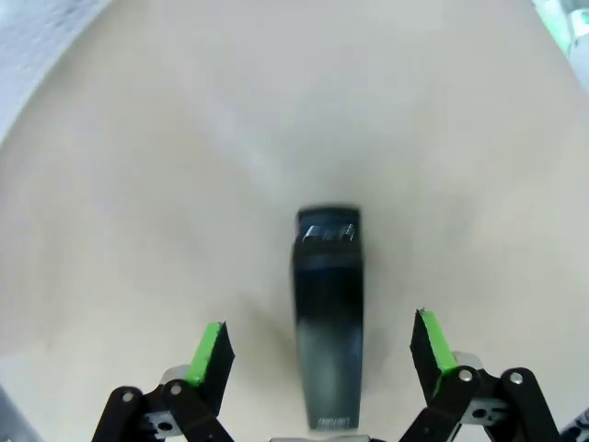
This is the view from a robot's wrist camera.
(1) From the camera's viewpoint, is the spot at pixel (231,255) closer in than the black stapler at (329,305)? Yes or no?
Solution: no
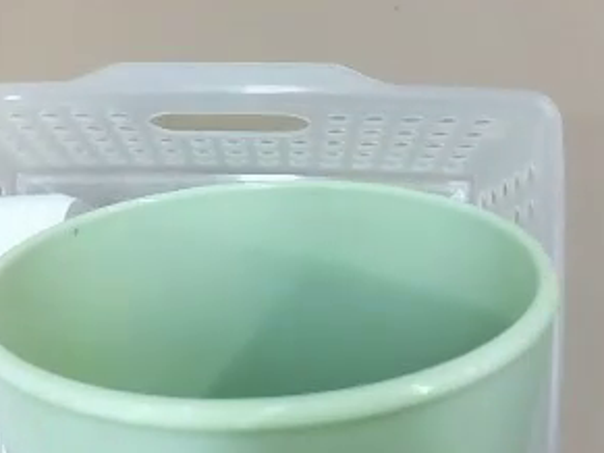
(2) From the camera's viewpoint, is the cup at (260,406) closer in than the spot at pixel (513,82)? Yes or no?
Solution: yes
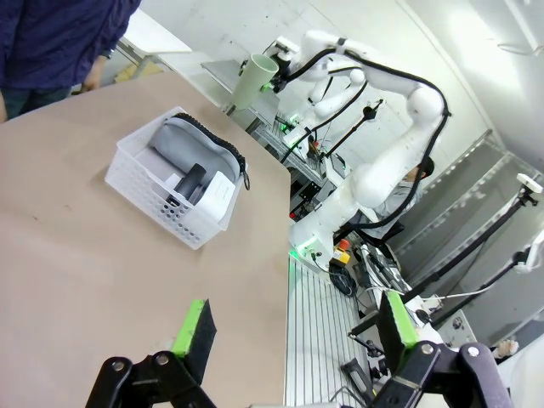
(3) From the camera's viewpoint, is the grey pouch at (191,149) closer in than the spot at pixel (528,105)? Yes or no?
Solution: yes
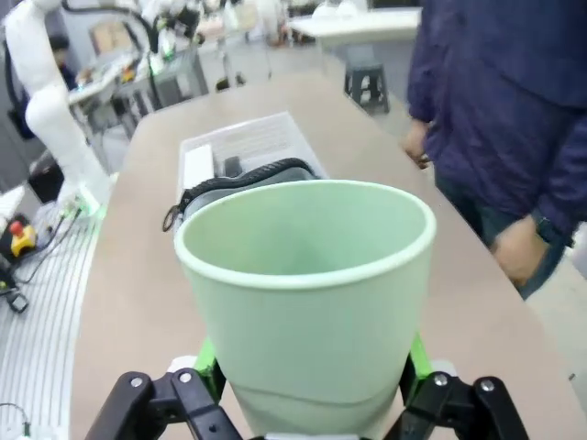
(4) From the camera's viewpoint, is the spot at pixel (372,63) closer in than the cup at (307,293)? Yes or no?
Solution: no
